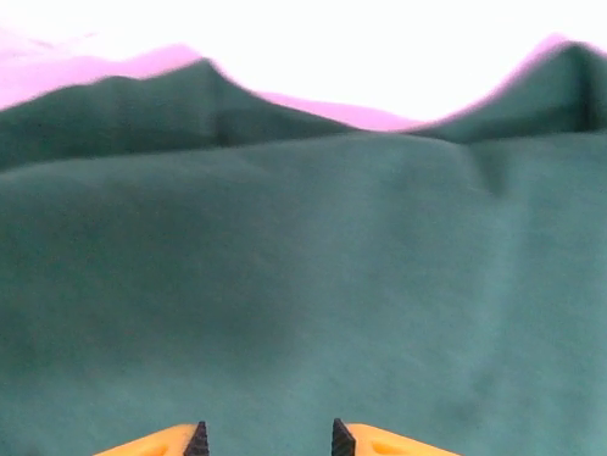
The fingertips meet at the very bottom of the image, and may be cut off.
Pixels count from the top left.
Operator: How far in front of the tool tip does the green cloth at 112,261 sit along the gripper's axis, ignoring sideways offset?
A) 106 millimetres
B) 54 millimetres
Robot: B
Operator: Sideways adjustment for the green cloth at 112,261?
A) left: 44 millimetres
B) right: 44 millimetres
Robot: A
Operator: For the tool to point directly at the green cloth at 112,261, does it move up or down in the camera picture?
A) up
B) down
Robot: A
